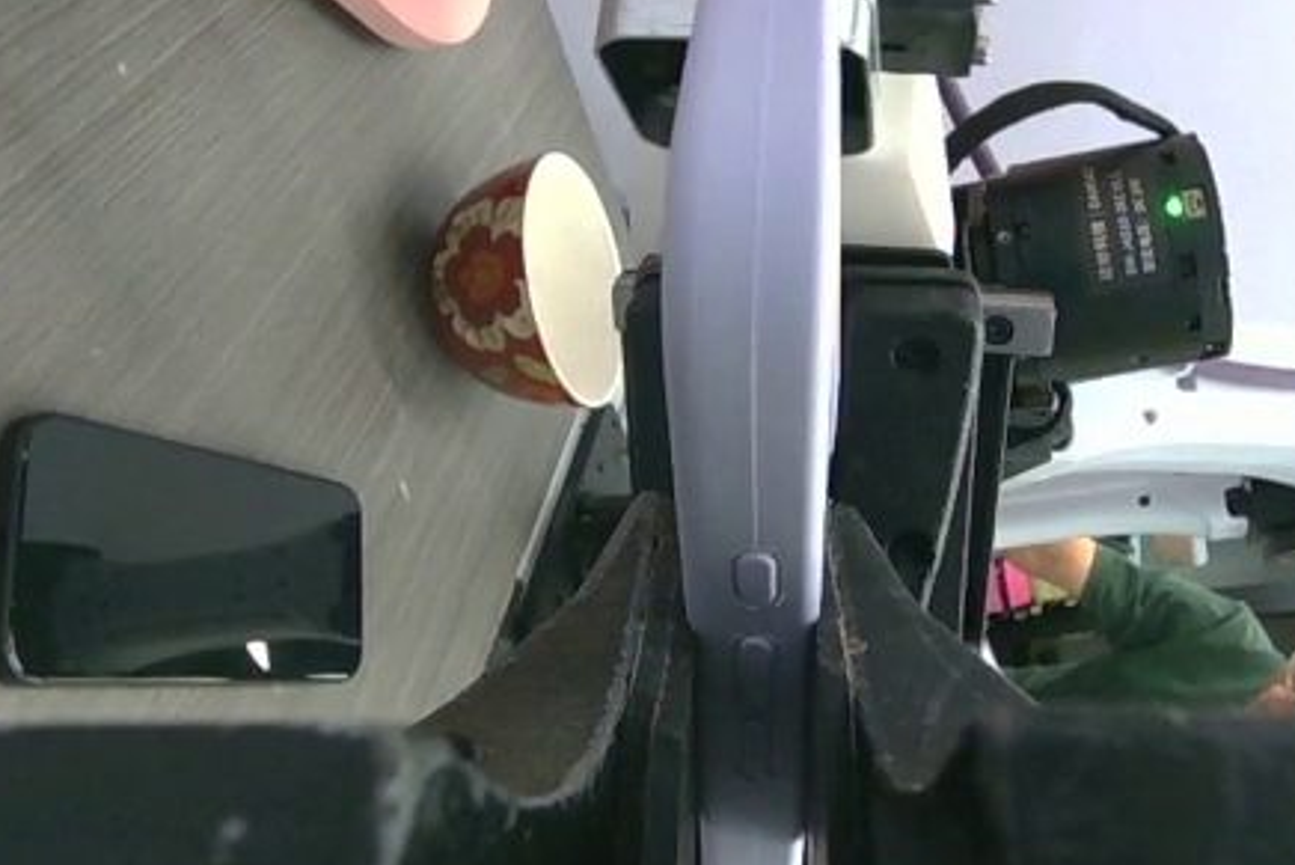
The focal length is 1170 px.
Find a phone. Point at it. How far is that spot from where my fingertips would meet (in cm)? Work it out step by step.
Where the fingertips would meet: pixel (746, 518), depth ≈ 14.9 cm
Phone: pixel (152, 560), depth ≈ 33.2 cm
Forward = object depth - fingertip depth = 33.2 - 14.9 = 18.3 cm
Right of the fingertips ≈ -17.4 cm
Down from the fingertips ≈ 3.5 cm
Total distance = √(forward² + right² + down²) = √(18.3² + (-17.4)² + 3.5²) = 25.5 cm
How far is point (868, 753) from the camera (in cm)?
7.0
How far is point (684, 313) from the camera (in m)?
0.084
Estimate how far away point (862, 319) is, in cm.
19.0
